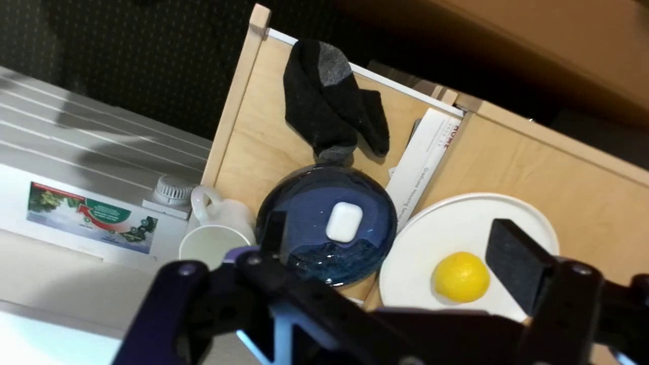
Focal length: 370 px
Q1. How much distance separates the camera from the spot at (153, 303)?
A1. around 3.6 in

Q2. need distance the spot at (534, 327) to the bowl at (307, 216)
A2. around 18.9 in

